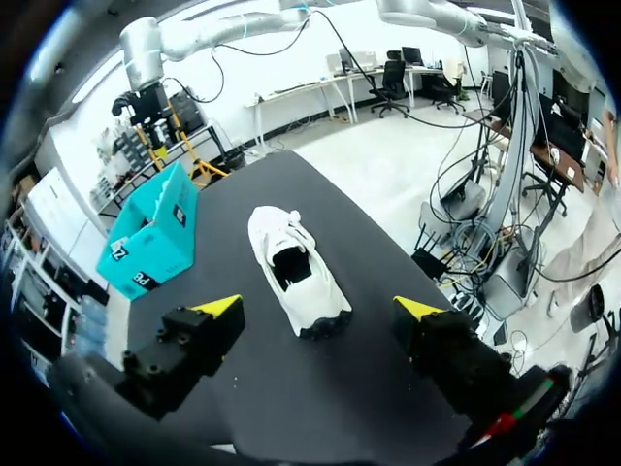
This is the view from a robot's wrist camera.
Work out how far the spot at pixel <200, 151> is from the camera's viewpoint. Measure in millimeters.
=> About 2650 millimeters
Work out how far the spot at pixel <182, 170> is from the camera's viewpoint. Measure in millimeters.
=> About 604 millimeters
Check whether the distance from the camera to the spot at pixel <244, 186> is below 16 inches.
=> No
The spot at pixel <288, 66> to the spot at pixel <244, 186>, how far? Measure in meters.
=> About 2.848 meters
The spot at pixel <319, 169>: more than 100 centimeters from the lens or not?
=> Yes
